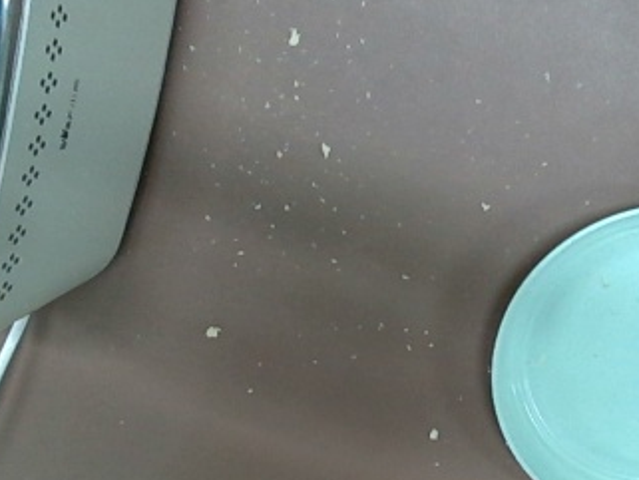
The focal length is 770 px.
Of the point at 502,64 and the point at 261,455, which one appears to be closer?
the point at 502,64

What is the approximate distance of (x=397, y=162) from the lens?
17.50 inches

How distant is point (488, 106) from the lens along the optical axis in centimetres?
43.0

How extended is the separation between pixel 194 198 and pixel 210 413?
5.48 inches

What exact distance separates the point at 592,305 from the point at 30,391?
1.182 feet

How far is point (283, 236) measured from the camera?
46.4 centimetres

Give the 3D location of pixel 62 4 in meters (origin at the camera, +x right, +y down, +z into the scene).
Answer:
(-0.100, -0.091, 0.306)

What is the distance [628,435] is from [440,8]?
273mm

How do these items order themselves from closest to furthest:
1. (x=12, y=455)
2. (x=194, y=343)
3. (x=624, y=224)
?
(x=624, y=224) → (x=194, y=343) → (x=12, y=455)

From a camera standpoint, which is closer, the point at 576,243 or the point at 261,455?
the point at 576,243

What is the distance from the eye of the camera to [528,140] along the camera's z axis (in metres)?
0.430

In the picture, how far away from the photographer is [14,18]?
28.1 cm

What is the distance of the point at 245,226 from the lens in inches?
18.37

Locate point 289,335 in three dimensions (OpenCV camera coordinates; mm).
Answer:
(-18, 59, 477)

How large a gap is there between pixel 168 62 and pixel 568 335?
0.925 ft

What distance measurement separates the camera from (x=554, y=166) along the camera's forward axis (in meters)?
0.430

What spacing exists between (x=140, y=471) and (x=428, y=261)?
23.8cm

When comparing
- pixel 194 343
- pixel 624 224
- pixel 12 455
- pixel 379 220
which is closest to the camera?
pixel 624 224

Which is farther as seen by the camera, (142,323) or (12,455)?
(12,455)

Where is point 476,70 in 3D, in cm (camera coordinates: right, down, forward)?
(8.8, -9.4, 42.7)

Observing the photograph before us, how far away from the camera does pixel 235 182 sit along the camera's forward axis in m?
0.462

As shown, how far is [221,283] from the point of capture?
477mm

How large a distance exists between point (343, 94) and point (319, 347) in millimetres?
154
